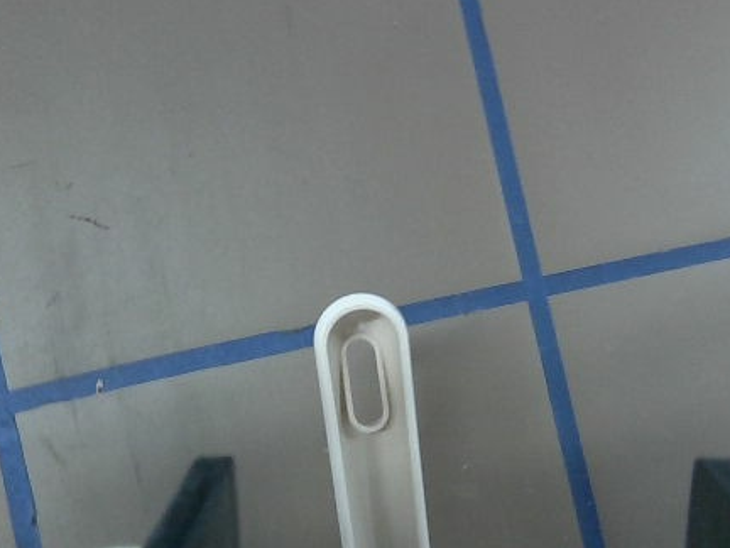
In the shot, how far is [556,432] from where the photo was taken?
33.8cm

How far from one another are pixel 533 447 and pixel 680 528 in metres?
0.074

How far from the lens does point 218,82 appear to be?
360 millimetres

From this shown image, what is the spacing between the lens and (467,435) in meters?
0.336

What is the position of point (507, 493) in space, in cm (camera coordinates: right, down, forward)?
(6.2, 9.5, 33.2)

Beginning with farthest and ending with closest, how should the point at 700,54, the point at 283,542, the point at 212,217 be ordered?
the point at 700,54
the point at 212,217
the point at 283,542

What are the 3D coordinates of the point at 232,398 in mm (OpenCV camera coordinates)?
(-56, 53, 333)

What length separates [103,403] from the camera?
330 millimetres

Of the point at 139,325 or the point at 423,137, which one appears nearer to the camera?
the point at 139,325

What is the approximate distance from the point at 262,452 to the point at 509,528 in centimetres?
11.0

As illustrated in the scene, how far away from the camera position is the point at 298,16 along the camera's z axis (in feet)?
1.215

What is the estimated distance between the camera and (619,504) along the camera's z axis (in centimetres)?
33.4

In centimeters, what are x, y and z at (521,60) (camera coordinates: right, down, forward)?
(7.4, -10.1, 37.1)

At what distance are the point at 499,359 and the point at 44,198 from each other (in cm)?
20.9

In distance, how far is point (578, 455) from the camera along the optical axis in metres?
0.337

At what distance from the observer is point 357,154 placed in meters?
0.356

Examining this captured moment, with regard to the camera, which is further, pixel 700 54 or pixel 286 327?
pixel 700 54

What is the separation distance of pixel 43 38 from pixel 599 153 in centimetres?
25.7

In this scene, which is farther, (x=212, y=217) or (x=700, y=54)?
(x=700, y=54)

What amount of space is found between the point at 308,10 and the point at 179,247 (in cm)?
12.7

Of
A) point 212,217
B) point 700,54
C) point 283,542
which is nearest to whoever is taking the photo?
point 283,542

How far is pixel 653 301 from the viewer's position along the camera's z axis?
35.2 cm

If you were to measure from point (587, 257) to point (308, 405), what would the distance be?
142mm
